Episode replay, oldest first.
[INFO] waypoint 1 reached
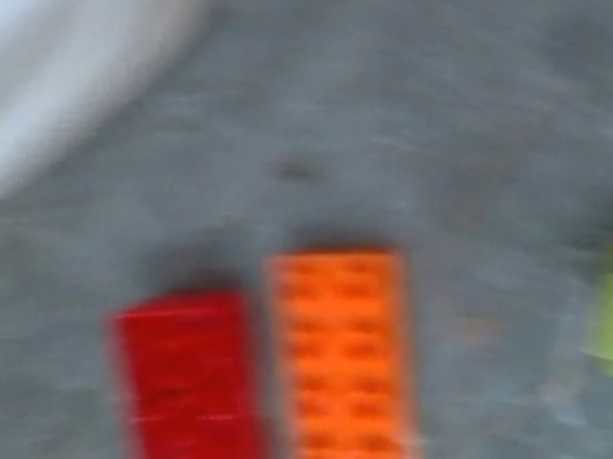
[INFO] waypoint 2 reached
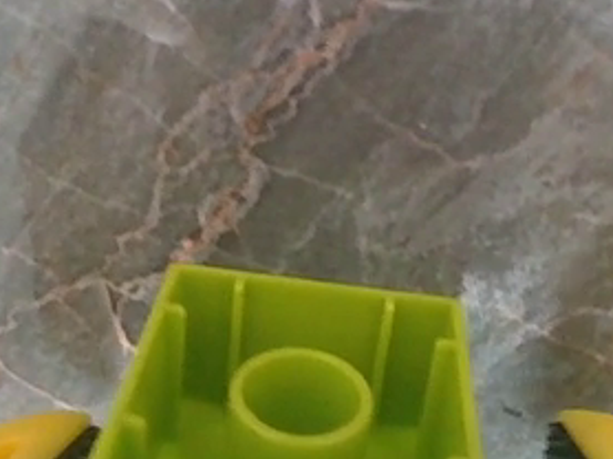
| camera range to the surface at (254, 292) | 90 mm. |
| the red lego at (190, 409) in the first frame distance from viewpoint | 242 mm. |
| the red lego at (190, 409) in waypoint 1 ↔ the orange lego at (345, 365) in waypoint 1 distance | 44 mm. |
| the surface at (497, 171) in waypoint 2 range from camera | 86 mm. |
